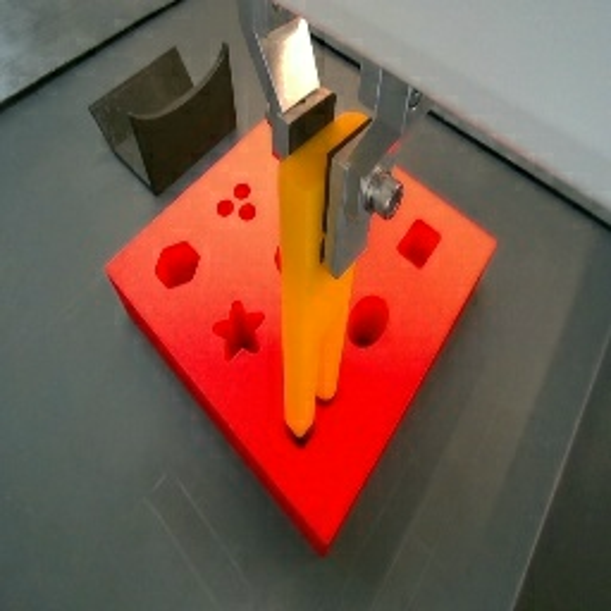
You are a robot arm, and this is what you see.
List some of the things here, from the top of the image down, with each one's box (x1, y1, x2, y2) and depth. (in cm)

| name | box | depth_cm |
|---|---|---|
| black curved holder | [88, 43, 236, 193] | 35.7 |
| red shape sorter board | [107, 124, 496, 554] | 28.9 |

